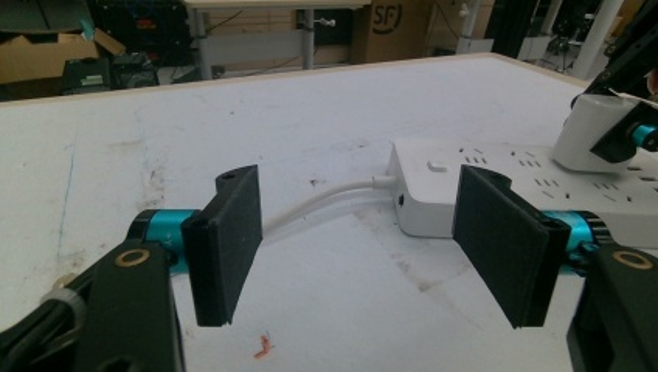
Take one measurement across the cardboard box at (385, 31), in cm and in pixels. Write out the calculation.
True size ≈ 56.6 cm
Opposite edges: (353, 31), (425, 31)
Size in the image = 425 - 353 = 72 px
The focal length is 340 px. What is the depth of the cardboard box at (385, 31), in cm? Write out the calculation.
Depth = focal length * true size / size in the image = 340 * 56.6 / 72 = 267.3 cm
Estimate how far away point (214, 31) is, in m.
2.13
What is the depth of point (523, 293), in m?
0.08
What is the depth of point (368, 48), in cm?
251.6
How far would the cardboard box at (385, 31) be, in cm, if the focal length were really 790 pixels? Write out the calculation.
Depth = focal length * true size / size in the image = 790 * 56.6 / 72 = 621.0 cm
